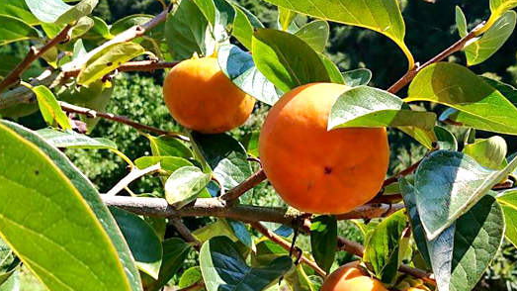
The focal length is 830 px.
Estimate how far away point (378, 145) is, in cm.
43.6
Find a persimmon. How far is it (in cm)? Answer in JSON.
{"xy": [320, 153], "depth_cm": 42.8}
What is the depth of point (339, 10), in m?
0.459
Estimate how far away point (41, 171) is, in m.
0.280
